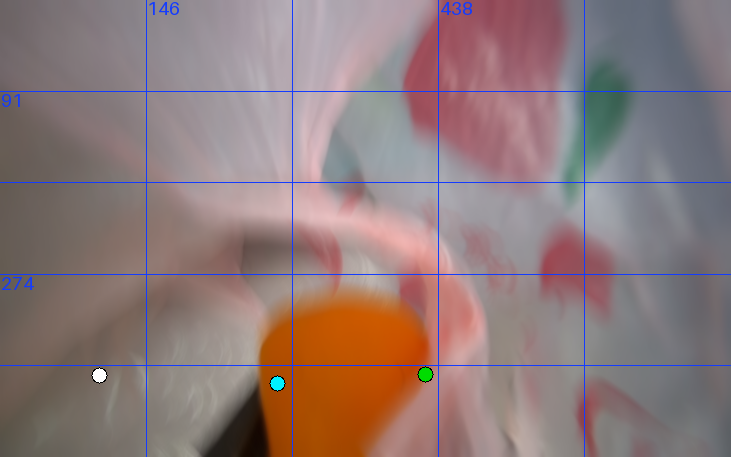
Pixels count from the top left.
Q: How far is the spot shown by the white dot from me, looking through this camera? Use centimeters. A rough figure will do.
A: About 18 centimeters
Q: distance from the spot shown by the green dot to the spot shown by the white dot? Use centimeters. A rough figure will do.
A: About 24 centimeters
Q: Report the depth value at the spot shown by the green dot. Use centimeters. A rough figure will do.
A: About 7 centimeters
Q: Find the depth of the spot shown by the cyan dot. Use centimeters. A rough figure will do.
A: About 6 centimeters
